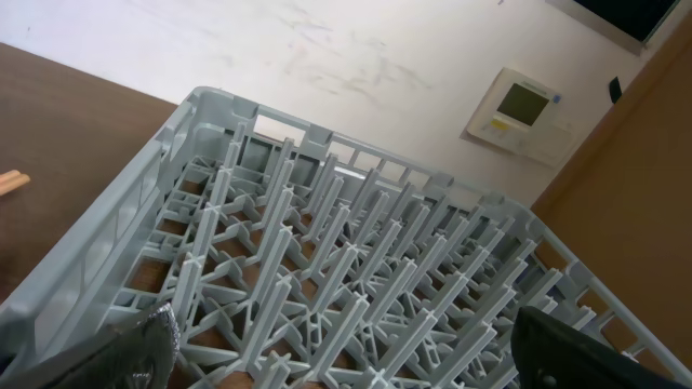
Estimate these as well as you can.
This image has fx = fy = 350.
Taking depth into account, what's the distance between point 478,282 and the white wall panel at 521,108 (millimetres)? 348 mm.
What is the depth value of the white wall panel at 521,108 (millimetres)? 633 mm.
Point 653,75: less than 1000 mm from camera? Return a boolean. True
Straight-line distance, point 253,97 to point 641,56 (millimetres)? 673 mm.
